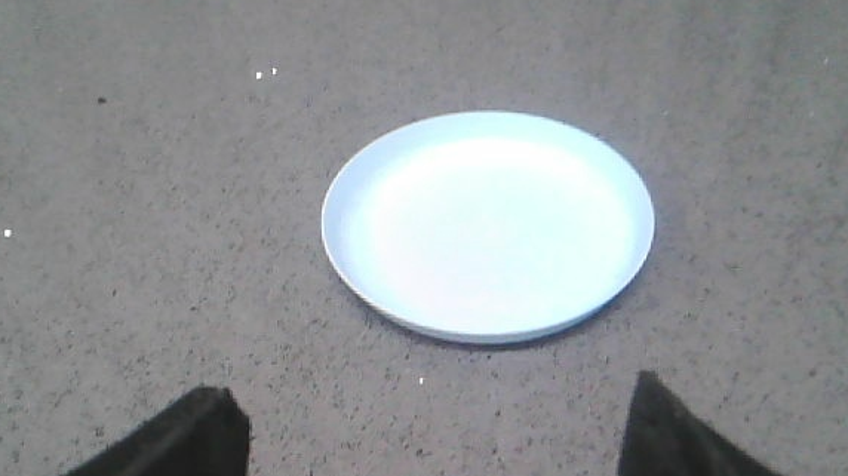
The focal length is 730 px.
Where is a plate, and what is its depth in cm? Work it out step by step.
Position in the image: (482, 226)
Edge pixels: (322, 227), (653, 227)
Span in pixels = 653 - 322 = 331 px
Real span ≈ 17.9 cm
Depth = focal length * real span / span in pixels = 730 * 17.9 / 331 = 39.5 cm
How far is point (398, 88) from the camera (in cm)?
52.8
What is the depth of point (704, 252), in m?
0.40
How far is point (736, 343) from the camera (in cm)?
35.5
